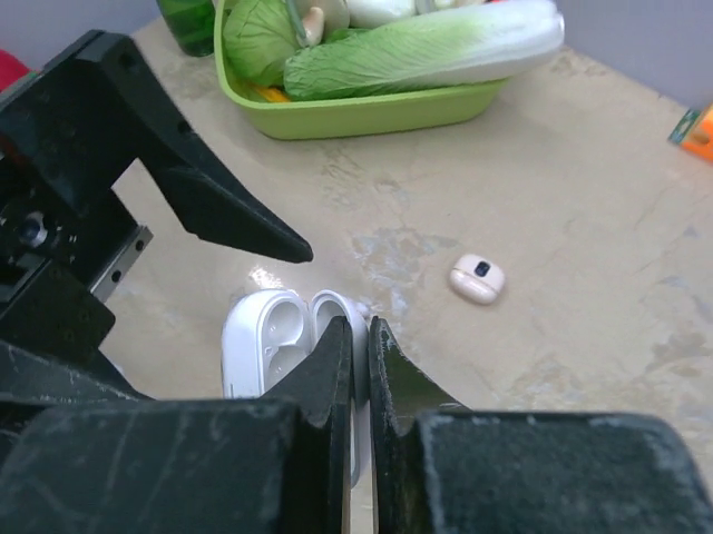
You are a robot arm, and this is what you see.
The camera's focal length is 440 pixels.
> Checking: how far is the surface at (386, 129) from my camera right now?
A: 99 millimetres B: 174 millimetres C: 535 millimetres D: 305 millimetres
C
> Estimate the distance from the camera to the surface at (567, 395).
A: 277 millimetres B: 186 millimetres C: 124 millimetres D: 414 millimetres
D
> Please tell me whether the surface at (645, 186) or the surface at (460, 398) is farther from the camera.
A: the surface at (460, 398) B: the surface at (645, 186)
B
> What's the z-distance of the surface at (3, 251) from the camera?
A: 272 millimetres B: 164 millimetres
B
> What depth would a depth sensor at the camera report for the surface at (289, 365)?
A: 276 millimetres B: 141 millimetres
B
